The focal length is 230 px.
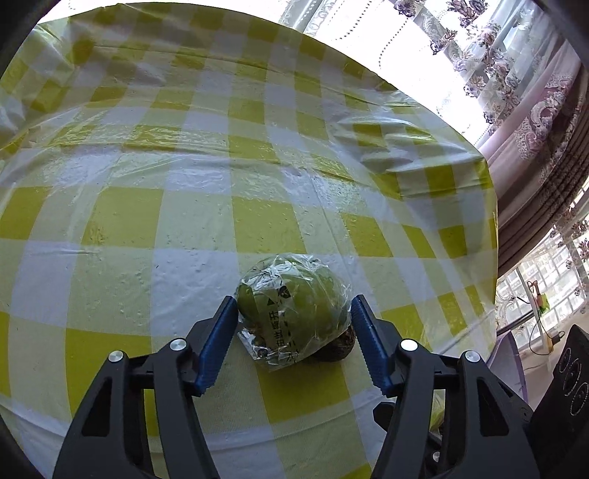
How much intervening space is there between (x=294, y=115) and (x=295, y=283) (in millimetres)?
323

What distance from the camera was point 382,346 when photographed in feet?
0.250

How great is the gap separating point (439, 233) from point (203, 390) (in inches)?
15.61

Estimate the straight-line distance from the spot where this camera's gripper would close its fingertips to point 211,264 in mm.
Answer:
59

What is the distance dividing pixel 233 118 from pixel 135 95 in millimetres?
161

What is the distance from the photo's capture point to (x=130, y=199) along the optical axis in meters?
0.134

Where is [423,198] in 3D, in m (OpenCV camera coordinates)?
(0.220, -0.080, 0.342)

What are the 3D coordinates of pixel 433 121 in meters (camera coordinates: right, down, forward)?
(0.298, -0.268, 0.372)

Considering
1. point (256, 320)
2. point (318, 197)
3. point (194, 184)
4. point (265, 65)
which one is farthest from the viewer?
point (265, 65)

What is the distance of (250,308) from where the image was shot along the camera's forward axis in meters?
0.102

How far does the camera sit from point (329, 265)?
18.3 cm

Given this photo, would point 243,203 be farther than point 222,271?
Yes

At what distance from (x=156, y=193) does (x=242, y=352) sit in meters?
0.130

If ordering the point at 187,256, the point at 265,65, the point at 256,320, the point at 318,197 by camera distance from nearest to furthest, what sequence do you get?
1. the point at 256,320
2. the point at 187,256
3. the point at 318,197
4. the point at 265,65

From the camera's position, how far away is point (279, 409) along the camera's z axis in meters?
0.102

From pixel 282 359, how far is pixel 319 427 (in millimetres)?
57

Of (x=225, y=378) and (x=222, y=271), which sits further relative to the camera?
(x=222, y=271)

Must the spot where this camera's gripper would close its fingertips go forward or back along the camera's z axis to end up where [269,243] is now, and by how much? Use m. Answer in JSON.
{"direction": "forward", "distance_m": 0.039}

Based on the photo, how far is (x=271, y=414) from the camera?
99 millimetres

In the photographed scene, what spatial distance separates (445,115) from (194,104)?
0.819 meters

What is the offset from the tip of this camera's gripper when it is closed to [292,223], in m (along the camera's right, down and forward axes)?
(-0.003, -0.053, 0.062)

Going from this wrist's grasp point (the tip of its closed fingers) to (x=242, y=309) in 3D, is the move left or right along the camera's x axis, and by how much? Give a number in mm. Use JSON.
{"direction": "left", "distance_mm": 26}

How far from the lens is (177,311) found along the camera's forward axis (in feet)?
0.365

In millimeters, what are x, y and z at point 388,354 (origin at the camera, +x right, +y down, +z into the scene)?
(34, 40, 72)

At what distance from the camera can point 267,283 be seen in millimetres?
103

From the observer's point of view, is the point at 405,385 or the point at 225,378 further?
the point at 225,378

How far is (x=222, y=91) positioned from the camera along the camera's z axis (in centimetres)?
28.0
